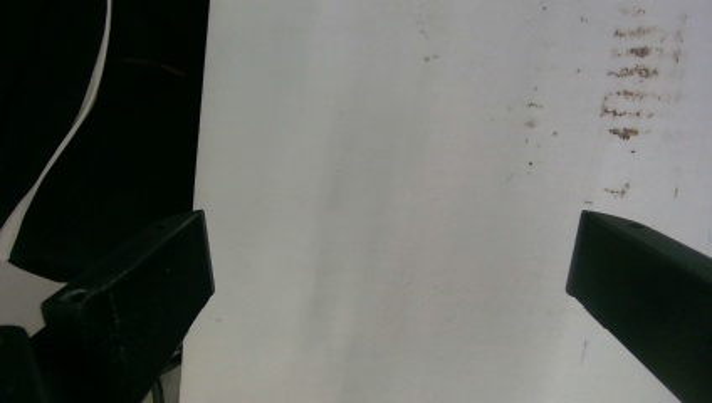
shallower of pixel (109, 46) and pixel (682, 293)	pixel (682, 293)
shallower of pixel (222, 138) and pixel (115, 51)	pixel (222, 138)
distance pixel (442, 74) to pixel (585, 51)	8.0 cm
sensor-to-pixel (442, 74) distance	19.9 cm
